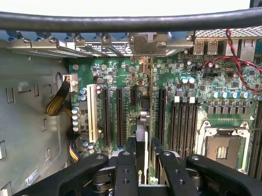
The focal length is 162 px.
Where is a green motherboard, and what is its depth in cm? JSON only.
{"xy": [118, 73], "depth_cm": 23.3}
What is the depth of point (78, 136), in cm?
24.3
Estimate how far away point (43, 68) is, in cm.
18.5
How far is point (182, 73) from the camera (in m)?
0.227
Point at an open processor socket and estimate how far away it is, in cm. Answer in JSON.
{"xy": [223, 151], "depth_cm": 24.4}
